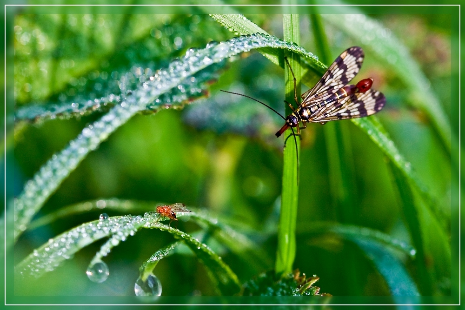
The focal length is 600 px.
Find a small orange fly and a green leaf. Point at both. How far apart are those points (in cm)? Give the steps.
Small orange fly: pixel (172, 211), depth ≈ 9.6 cm
Green leaf: pixel (125, 113), depth ≈ 8.4 cm
Gap in the image plane ≈ 1.6 cm
Depth gap = 9.6 − 8.4 = 1.2 cm
Total distance = √(gap in the image plane² + depth gap²) = √(1.6² + 1.2²) = 2.0 cm
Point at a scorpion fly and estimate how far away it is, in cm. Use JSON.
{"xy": [333, 95], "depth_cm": 10.9}
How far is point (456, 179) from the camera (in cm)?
12.6
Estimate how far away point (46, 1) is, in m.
0.119
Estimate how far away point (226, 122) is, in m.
0.130
